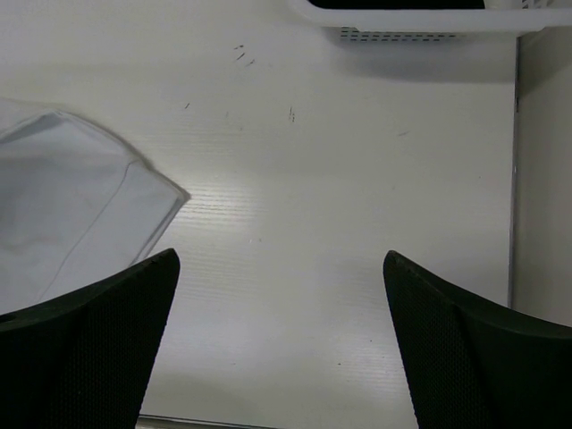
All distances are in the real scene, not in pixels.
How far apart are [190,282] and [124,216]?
105mm

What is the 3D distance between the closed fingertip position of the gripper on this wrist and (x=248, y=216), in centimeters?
23.3

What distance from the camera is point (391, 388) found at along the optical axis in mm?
359

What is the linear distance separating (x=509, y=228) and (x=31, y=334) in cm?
39.9

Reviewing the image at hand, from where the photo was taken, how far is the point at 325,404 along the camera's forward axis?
36.3 cm

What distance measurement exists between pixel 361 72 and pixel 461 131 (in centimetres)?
12.3

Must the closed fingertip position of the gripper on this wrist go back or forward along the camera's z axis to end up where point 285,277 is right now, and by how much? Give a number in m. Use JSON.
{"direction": "forward", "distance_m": 0.223}

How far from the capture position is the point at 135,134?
1.283 ft

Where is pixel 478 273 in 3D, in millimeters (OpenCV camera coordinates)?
(190, 64, 358)

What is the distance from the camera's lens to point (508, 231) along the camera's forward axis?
1.172 ft

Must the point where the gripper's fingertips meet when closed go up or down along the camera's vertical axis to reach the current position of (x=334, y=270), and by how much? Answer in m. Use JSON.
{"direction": "down", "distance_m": 0.042}

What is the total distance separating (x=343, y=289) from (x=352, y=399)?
114 mm

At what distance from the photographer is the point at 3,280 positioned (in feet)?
1.30

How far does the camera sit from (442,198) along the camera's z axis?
1.193 feet

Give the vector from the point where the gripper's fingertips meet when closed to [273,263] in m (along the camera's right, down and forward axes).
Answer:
(-0.016, 0.035, 0.224)

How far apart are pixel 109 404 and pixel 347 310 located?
0.972ft

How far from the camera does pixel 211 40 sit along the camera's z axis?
0.39 metres

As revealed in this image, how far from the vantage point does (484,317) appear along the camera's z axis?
3.06 inches

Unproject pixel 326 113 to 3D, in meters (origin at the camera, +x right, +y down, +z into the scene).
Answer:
(0.035, -0.106, 0.376)

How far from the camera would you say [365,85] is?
37.5 centimetres

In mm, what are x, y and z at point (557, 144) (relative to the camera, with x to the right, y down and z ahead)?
(255, -66, 336)

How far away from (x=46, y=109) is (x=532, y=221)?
0.55 meters

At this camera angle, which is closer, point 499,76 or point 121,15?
point 499,76

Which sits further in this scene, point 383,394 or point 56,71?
point 56,71

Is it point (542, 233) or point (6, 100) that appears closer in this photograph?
point (542, 233)
